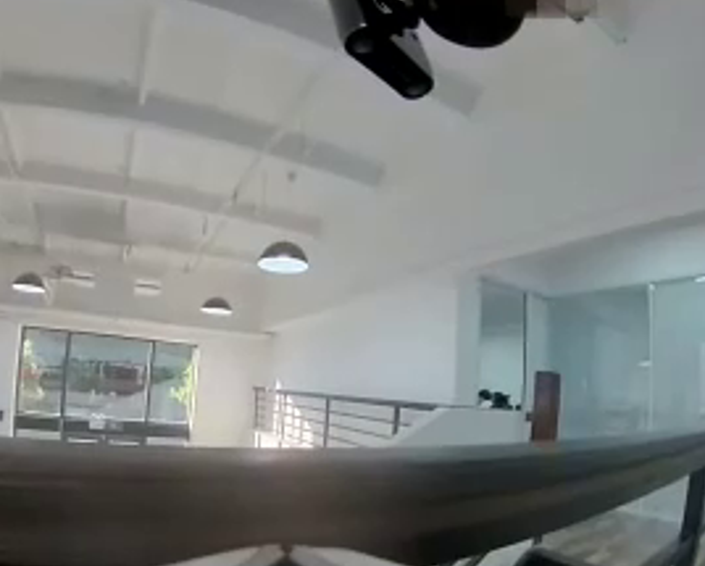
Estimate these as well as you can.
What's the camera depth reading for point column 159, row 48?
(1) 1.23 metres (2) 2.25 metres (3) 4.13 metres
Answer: (2) 2.25 metres
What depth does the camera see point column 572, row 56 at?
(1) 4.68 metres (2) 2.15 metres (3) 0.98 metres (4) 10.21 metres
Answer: (2) 2.15 metres
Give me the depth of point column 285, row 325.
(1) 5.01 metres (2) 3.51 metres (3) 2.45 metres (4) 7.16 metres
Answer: (1) 5.01 metres
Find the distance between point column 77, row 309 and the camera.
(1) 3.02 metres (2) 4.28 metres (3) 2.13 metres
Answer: (2) 4.28 metres
